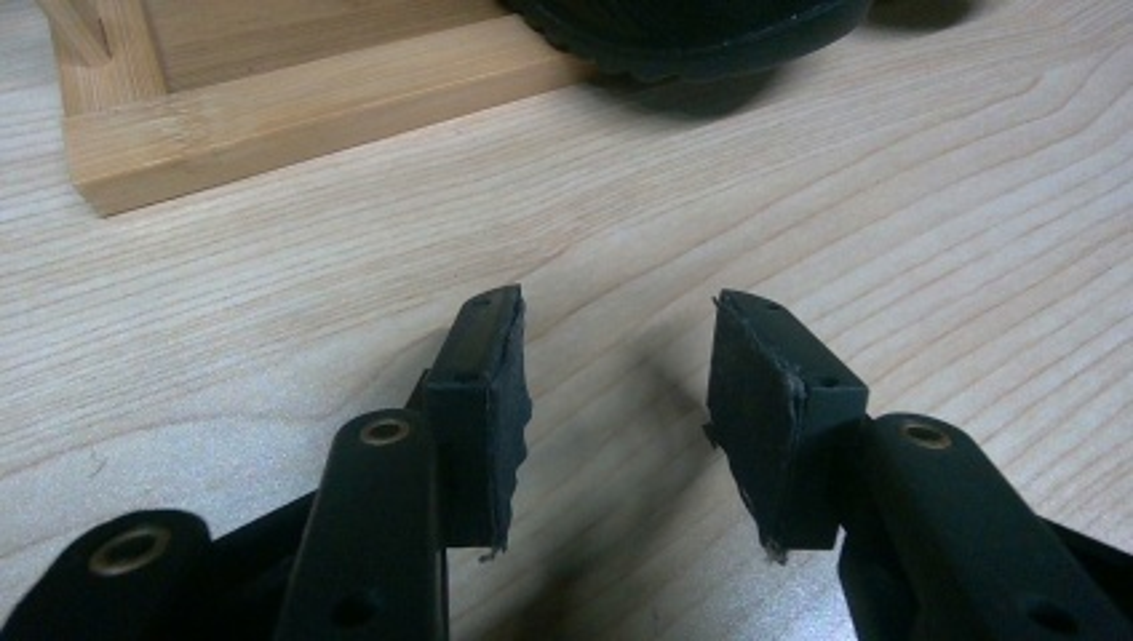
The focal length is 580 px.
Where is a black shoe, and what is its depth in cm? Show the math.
Position in the image: (650, 38)
Endpoints: (549, 40), (837, 40)
Size in the image = 837 - 549 = 288 px
Real size ~ 6.7 cm
Distance from the camera = focal length * real size / size in the image = 580 * 6.7 / 288 = 13.5 cm
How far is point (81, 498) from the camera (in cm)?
9.5
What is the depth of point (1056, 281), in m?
0.136
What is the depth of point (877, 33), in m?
0.179
